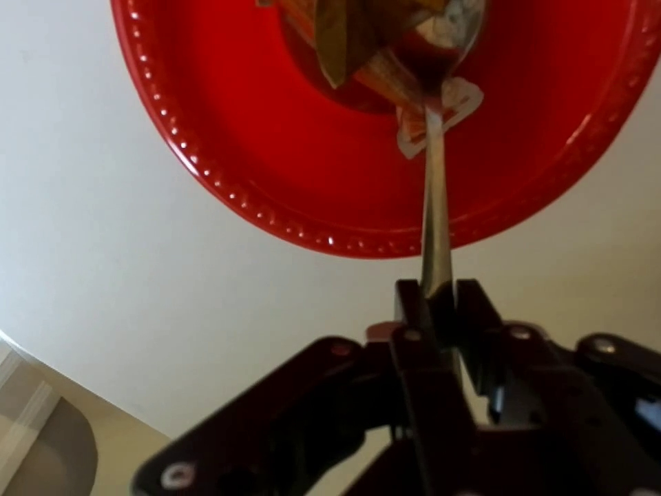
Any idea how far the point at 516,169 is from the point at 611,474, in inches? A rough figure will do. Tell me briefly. The point at 516,169 and the point at 611,474 are 4 in apart.
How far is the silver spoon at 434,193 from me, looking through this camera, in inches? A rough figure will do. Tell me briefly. The depth of the silver spoon at 434,193 is 6 in.
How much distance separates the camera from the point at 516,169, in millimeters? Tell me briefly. The point at 516,169 has a depth from the camera of 166 mm.
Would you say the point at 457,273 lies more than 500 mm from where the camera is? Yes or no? no
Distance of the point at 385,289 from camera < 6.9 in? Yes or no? no
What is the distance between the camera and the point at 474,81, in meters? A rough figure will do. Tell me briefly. The z-distance from the camera to the point at 474,81 is 0.18 m.
